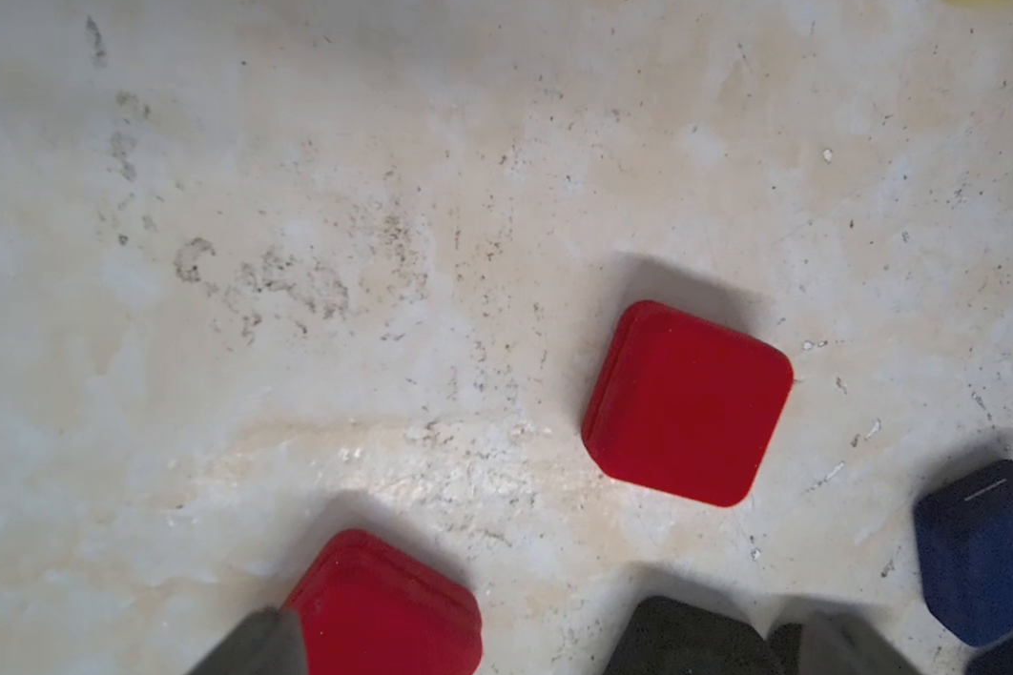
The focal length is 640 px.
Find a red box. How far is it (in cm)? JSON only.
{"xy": [692, 390], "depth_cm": 20.1}
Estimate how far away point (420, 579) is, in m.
0.204
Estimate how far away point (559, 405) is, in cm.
21.6
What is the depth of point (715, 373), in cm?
20.2
